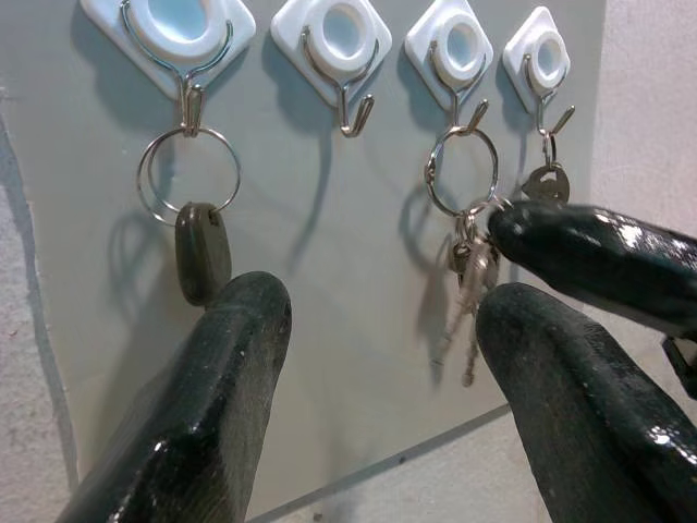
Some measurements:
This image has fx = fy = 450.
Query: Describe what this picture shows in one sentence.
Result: Dark, shiny gripper fingers reach toward a pale board where keys on metal rings hang from a row of white-backed hooks.
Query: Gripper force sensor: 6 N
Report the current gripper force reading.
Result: 6 N
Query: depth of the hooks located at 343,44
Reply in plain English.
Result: Maybe 0.171 meters.
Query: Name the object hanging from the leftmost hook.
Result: It is a metal ring with a dark key or fob on it.
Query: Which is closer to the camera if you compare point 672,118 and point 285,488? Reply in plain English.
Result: Point 285,488 is closer to the camera.
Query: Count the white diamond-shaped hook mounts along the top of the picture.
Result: There are four of them.
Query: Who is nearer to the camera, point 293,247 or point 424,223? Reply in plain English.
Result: Point 293,247 is closest.
